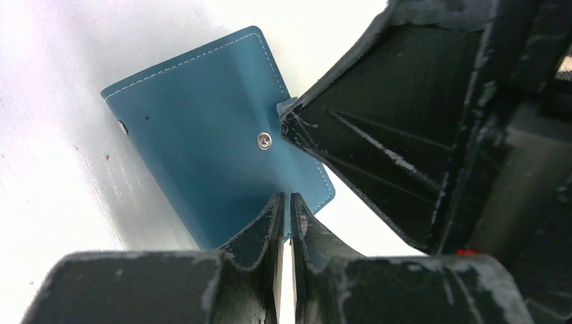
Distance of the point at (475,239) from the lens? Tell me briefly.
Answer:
57 mm or so.
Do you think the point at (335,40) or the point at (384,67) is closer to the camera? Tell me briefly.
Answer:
The point at (384,67).
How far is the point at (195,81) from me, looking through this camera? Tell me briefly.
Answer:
Looks like 126 mm.
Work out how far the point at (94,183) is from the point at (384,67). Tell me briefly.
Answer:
Best guess: 123 mm.
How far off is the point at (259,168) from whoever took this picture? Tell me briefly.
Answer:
About 143 mm from the camera.
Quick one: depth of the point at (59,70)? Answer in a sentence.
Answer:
That's 119 mm.
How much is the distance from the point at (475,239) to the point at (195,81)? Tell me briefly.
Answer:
Estimated: 115 mm.
